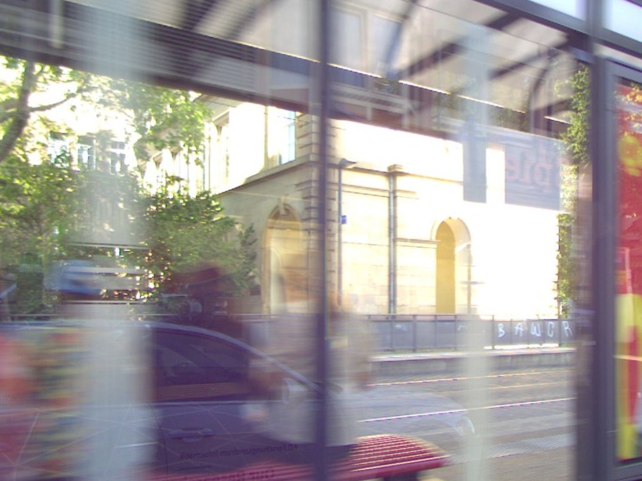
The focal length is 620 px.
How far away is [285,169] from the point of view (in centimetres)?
2263

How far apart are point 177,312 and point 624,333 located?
2.02 meters

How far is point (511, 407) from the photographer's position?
8.17 meters

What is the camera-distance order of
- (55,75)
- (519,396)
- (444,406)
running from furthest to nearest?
(519,396)
(444,406)
(55,75)

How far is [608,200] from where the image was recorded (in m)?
2.82

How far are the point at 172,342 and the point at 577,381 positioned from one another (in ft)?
5.87

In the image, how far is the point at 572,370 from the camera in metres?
2.74

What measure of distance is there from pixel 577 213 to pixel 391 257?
2005 cm

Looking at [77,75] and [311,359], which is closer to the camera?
[77,75]

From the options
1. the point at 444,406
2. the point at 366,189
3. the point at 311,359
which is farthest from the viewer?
the point at 366,189

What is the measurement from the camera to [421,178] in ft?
77.4

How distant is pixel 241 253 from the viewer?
2418cm

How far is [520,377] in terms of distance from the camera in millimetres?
11799

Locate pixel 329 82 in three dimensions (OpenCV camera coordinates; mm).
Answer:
(25, -483, 2023)

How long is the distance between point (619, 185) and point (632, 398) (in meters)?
0.96

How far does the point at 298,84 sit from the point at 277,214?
21.7 metres

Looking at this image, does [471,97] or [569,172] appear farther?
[569,172]

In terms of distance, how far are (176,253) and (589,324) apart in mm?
1819

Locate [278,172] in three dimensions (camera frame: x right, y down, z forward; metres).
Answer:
(-1.59, -2.36, 23.08)

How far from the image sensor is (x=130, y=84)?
1.75 m

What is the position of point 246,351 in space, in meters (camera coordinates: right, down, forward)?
(-0.29, 0.41, 2.33)

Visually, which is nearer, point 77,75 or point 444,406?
point 77,75

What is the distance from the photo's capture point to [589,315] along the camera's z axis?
2.70m
